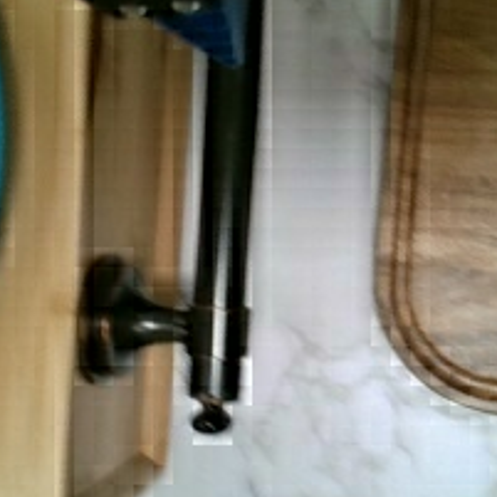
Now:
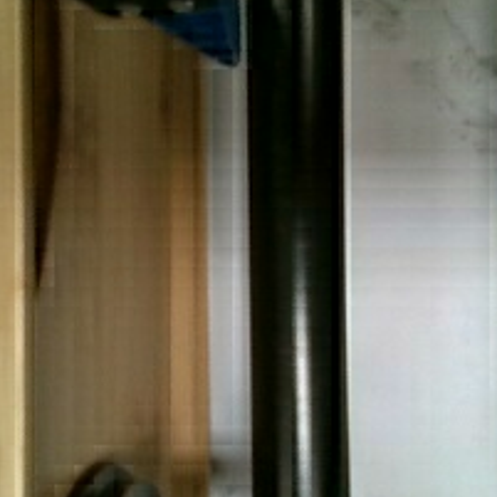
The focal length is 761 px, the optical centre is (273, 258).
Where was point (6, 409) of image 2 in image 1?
[69, 197]
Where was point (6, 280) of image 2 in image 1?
[73, 133]
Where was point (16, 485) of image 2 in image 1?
[71, 234]
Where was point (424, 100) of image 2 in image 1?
[334, 65]
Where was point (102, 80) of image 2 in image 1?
[125, 34]
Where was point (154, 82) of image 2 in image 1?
[156, 38]
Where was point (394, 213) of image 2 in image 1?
[308, 139]
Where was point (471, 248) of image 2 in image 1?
[355, 165]
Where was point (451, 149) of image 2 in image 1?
[348, 99]
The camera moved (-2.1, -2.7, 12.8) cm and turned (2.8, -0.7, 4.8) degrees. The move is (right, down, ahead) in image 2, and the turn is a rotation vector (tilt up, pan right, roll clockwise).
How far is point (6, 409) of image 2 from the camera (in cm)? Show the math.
Match in image 1: (69, 197)
Lens distortion: small
Corrected for the turn = (69, 197) rotated by (-2.8, 0.7, -4.8) degrees = (77, 251)
Disparity in y = 251 − 409 = -158 px
Pixels from centre = 251 − 258 = -7 px
Depth = (focal length × move down − pixels from centre × move ahead) ÷ disparity = (761 × (-2.7) − (-7) × 12.8) ÷ (-158) = (-2054.7 − (-89.6)) ÷ (-158) = -1965.1 ÷ (-158) = 12.4 cm
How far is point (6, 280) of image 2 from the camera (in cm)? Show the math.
Match in image 1: (73, 133)
Lens distortion: small
Corrected for the turn = (73, 133) rotated by (-2.8, 0.7, -4.8) degrees = (76, 188)
Disparity in y = 188 − 280 = -92 px
Pixels from centre = 188 − 258 = -70 px
Depth = (focal length × move down − pixels from centre × move ahead) ÷ disparity = (761 × (-2.7) − (-70) × 12.8) ÷ (-92) = (-2054.7 − (-896)) ÷ (-92) = -1158.7 ÷ (-92) = 12.6 cm
